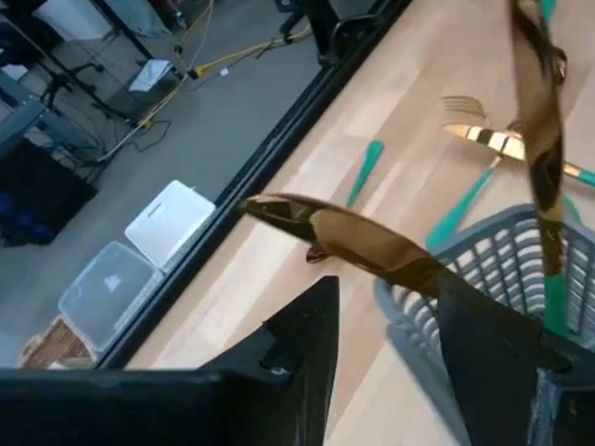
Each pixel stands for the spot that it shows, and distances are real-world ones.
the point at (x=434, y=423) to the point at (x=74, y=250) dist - 2612 millimetres
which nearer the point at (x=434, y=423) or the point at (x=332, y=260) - The point at (x=434, y=423)
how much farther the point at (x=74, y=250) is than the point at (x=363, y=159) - 2025 millimetres
